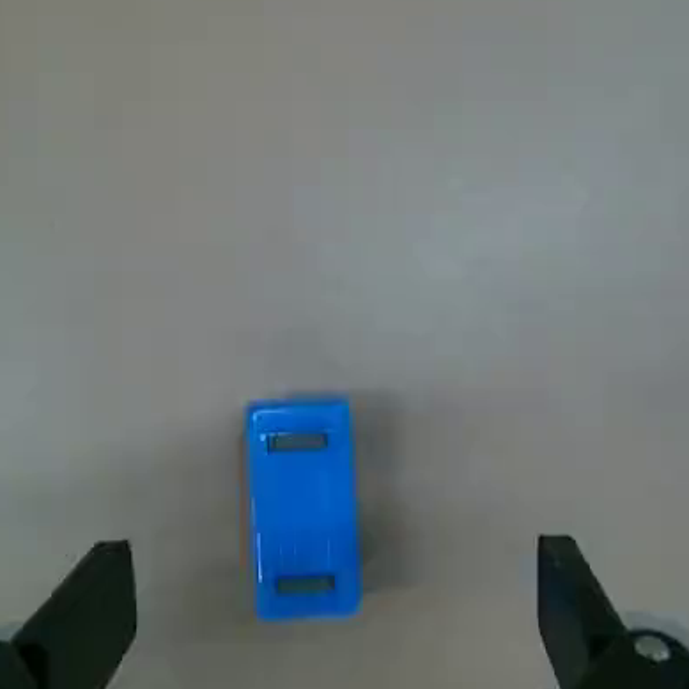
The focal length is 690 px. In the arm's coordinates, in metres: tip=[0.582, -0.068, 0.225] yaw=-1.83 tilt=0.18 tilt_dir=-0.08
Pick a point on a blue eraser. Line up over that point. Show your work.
Blue eraser: at (300, 441)
Going straight down, the gripper lands at: (379, 427)
Gap right in the picture ≈ -0.039 m
Gap up in the picture ≈ -0.003 m
Picture right, in the arm's axes = (cos(yaw), sin(yaw)) = (cos(-1.83), sin(-1.83)) = (-0.256, -0.967)
Picture up, in the arm's axes = (-sin(yaw), cos(yaw)) = (0.967, -0.256)
Move = gap right × picture right + gap up × picture up = -0.039 × (-0.256, -0.967) + (-0.003) × (0.967, -0.256) = (0.007, 0.038) m
Target = tip + move = (0.582, -0.068) + (0.007, 0.038) = (0.589, -0.030) m
Distance to move = √(0.007² + 0.038²) = 0.039 m
Lined up to begin with (within 0.02 m)? 0.039 ≥ 0.02, so no
